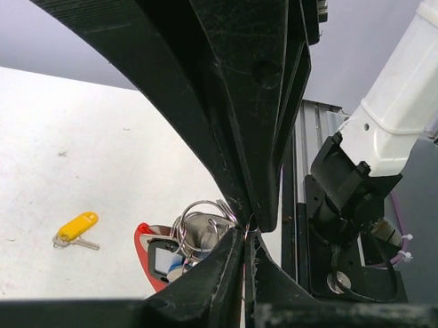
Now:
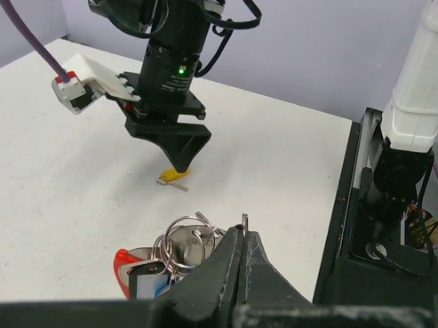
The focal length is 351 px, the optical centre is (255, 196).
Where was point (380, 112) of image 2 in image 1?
[311, 101]
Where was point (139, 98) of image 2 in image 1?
moved
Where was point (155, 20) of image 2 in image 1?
moved
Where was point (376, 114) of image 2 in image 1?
[308, 106]
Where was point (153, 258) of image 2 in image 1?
moved
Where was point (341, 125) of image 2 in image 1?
hidden
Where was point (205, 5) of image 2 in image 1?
moved
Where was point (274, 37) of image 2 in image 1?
hidden
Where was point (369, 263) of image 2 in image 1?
[332, 298]
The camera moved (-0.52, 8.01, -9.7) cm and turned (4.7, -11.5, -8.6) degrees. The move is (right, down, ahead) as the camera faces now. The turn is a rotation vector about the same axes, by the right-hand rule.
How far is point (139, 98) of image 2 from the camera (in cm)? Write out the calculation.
In image 1: it moved, so can't triangulate
Estimated depth ≈ 36.8 cm
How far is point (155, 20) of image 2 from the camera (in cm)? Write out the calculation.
In image 1: it moved, so can't triangulate
Estimated depth ≈ 32.9 cm
